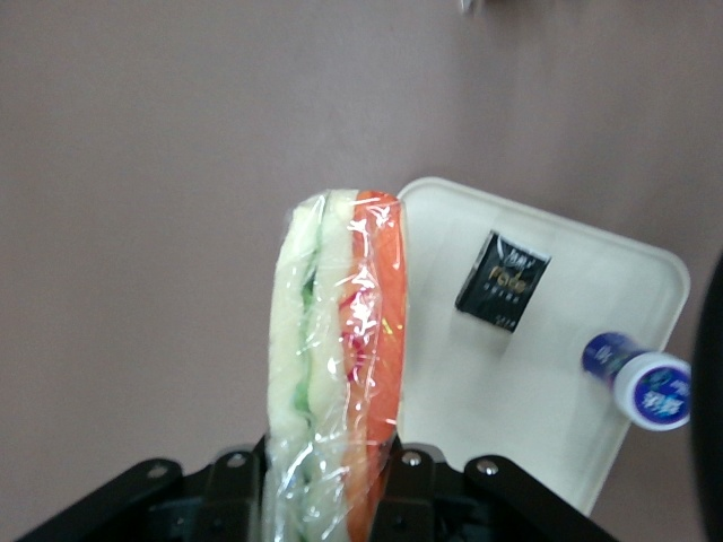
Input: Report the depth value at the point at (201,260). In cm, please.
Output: It's roughly 40.6 cm from the lens.
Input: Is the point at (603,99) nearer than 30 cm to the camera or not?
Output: no
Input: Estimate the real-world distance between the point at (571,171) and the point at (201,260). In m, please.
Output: Estimated: 0.340 m.
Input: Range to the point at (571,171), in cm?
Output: Depth: 37.2 cm.
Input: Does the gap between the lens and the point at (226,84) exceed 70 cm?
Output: no
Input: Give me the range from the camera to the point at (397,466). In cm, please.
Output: Looks like 10.5 cm.
